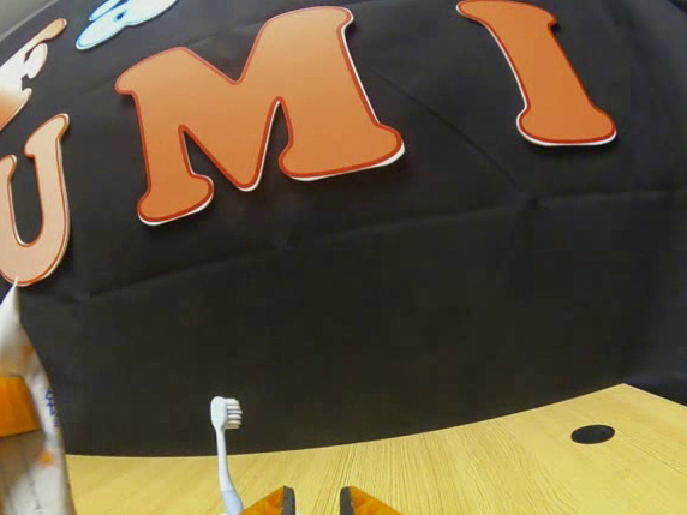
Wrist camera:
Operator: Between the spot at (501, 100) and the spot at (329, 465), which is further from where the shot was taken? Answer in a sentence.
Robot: Between the spot at (329, 465) and the spot at (501, 100), the object deeper in the scene is the spot at (501, 100).
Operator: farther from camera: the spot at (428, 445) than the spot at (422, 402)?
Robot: No
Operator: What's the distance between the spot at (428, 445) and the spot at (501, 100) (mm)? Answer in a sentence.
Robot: The distance from the spot at (428, 445) to the spot at (501, 100) is 496 millimeters.
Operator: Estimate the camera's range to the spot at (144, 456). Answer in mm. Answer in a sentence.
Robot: The spot at (144, 456) appears at a camera distance of 475 millimeters.
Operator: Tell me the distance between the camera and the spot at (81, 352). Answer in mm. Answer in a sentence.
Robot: Seen from the camera, the spot at (81, 352) lies at a depth of 482 millimeters.
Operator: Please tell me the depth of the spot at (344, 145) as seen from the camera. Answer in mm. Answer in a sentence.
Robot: The spot at (344, 145) appears at a camera distance of 450 millimeters.
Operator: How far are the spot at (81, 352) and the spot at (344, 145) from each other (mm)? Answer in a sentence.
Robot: The vector from the spot at (81, 352) to the spot at (344, 145) has a length of 513 millimeters.
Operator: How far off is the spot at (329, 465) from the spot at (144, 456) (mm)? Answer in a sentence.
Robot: The spot at (329, 465) lies at a distance from the spot at (144, 456) of about 331 millimeters.
